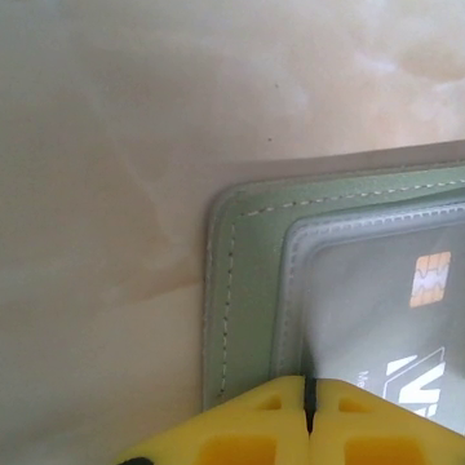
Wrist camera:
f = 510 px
The dark grey credit card at (419, 319) — left of the gripper or not? (yes/no)
Answer: no
How far does the sage-green card holder at (239, 282) lie from the point of view of this shot? Give it in meters.
Answer: Seen from the camera, the sage-green card holder at (239, 282) lies at a depth of 0.079m.
Tell me the sideways offset of the sage-green card holder at (239, 282) relative to the end effector. Give it in meters.
Answer: Laterally, the sage-green card holder at (239, 282) lies away from the gripper tips by 0.011m to the left.
From this vantage point, how far off is the dark grey credit card at (419, 319)? Give it in meters.
Answer: The distance from the camera to the dark grey credit card at (419, 319) is 0.102m.
